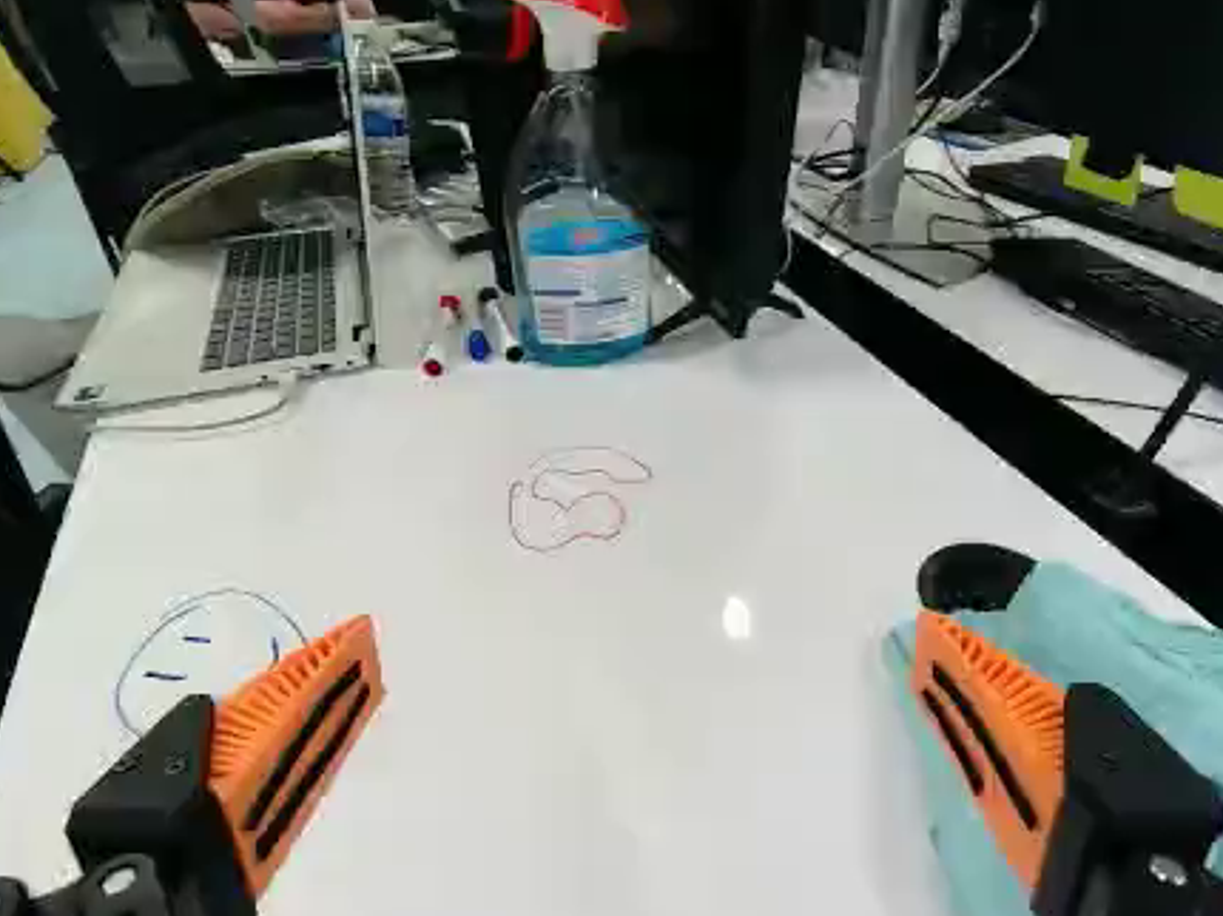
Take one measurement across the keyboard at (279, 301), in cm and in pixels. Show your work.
Real size ≈ 10.9 cm
Endpoints: (217, 301), (334, 301)
Size in pixels = 334 − 217 = 117 px
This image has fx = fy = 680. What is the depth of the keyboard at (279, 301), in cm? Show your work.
Depth = focal length × real size ÷ size in pixels = 680 × 10.9 ÷ 117 = 63.4 cm
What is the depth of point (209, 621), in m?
0.368
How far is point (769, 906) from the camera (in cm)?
26.7
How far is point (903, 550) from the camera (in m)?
0.414
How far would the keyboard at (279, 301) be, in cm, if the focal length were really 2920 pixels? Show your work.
Depth = focal length × real size ÷ size in pixels = 2920 × 10.9 ÷ 117 = 272.0 cm
